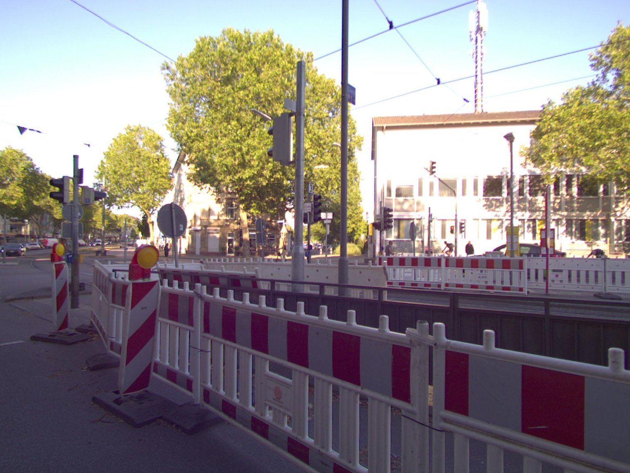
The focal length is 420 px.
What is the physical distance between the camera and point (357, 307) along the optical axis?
1007 cm

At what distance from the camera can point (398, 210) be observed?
38.6m

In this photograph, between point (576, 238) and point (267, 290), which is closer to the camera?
point (267, 290)

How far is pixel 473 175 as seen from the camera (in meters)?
37.9

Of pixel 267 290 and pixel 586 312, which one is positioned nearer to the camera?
pixel 267 290

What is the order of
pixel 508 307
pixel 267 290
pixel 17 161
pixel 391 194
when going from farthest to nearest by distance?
pixel 17 161, pixel 391 194, pixel 508 307, pixel 267 290

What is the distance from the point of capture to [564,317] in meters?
9.18

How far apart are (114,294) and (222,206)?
161ft

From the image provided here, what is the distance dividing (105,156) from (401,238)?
45.6 metres

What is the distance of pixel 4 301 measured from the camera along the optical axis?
32.8 ft

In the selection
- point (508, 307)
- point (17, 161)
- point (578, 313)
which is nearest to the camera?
point (578, 313)

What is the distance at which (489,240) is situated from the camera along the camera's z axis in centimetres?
3808

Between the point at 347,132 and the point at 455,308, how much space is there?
22.9 feet

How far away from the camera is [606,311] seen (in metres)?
9.79

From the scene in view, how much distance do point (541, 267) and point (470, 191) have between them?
2667 centimetres

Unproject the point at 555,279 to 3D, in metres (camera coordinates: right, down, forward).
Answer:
(6.85, 1.18, 12.41)

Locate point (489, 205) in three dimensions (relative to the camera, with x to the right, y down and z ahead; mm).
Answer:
(15237, -2683, 37776)

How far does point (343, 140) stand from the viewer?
186 inches

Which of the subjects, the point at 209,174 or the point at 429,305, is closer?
the point at 429,305

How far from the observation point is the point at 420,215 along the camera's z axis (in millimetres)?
38273

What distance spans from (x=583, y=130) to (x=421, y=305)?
25.6 metres

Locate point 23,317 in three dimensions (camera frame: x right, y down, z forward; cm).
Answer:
(-579, 157, 785)

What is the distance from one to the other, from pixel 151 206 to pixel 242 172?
1442 inches
